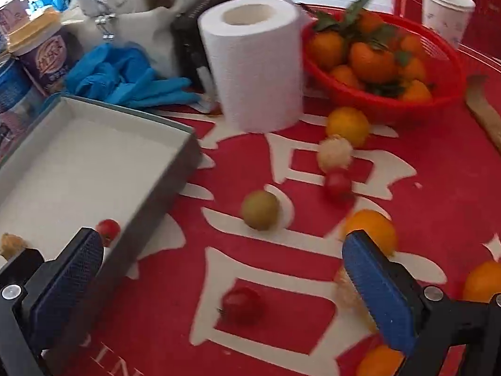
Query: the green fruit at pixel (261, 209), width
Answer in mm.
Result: 28 millimetres.
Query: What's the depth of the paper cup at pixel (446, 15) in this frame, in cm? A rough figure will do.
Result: 23 centimetres.
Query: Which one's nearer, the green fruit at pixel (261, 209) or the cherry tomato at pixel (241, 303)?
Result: The cherry tomato.
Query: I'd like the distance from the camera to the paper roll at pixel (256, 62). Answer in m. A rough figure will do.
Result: 0.20 metres.
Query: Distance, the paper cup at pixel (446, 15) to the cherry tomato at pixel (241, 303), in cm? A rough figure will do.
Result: 36 centimetres.
